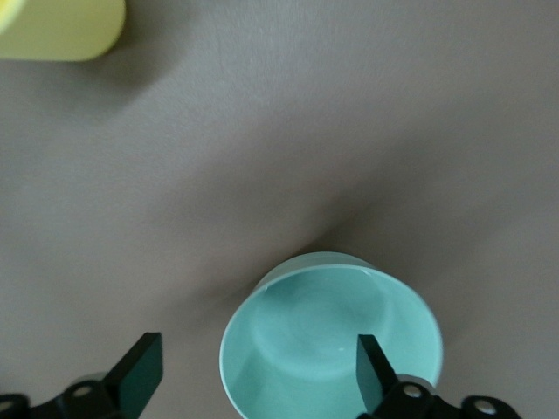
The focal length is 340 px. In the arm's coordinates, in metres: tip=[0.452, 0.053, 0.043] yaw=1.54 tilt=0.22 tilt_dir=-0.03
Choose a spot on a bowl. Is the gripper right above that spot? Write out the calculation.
Bowl: at (330, 340)
Going straight down, the gripper lands at: (265, 289)
Offset right in the image ≈ 0.041 m
Offset up in the image ≈ -0.040 m
Image right, in the arm's axes = (cos(yaw), sin(yaw)) = (cos(1.54), sin(1.54)) = (0.031, 1.000)
Image up, in the arm's axes = (-sin(yaw), cos(yaw)) = (-1.000, 0.031)
Move = offset right * image right + offset up * image up = 0.041 * (0.031, 1.000) + (-0.040) * (-1.000, 0.031) = (0.041, 0.040) m
Target = tip + move = (0.452, 0.053) + (0.041, 0.040) = (0.493, 0.093) m
Length of the move = sqrt(0.041^2 + 0.040^2) = 0.057 m
Lined up (within 0.02 m)? 0.057 >= 0.02, so no
